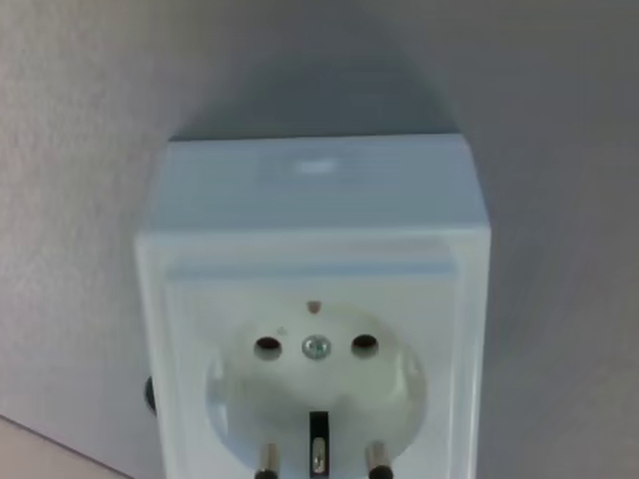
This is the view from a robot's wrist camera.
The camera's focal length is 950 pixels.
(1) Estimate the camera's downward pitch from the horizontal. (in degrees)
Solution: 65
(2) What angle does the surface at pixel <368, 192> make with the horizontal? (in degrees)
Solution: 86
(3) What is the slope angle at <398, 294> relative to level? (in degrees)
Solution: 2
